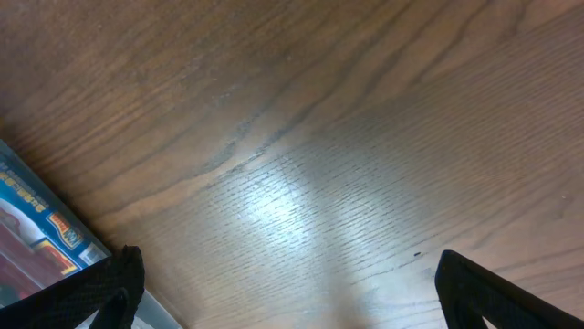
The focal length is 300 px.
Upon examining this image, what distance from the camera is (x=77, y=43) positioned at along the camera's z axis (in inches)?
8.03

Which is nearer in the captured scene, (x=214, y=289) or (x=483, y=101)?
(x=483, y=101)

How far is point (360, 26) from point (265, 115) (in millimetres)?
91

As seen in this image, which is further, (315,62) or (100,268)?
(315,62)

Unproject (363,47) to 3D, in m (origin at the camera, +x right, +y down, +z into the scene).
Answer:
(0.052, -0.081, 0.206)

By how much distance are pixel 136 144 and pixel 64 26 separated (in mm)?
92

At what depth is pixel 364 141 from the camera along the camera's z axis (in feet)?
0.774

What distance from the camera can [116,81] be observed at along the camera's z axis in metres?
0.215

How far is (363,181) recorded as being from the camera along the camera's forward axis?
25.1cm

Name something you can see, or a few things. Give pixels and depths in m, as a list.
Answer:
- colourful printed box [36, 247]: 0.242 m

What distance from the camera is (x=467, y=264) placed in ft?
0.264

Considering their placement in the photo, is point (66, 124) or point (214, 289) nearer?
point (66, 124)

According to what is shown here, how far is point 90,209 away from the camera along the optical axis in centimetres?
26.3

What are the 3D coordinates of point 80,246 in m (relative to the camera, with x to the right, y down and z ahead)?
(-0.180, 0.071, 0.253)

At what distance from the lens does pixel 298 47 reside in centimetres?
20.6

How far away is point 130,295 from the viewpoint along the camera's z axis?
89 millimetres

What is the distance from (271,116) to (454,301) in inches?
6.79

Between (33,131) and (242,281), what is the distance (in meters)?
0.223
